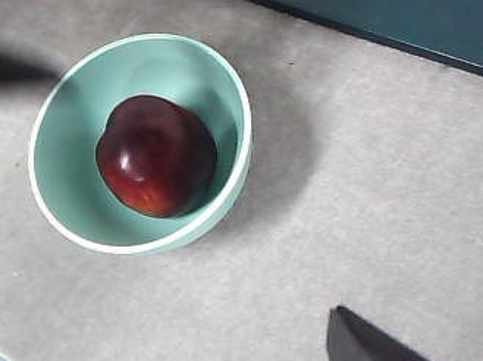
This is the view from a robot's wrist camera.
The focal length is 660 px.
1. I'm curious how wide the plum is. (in metres)
0.063
2. Need the farther of the plum and the bowl from the camera.
bowl
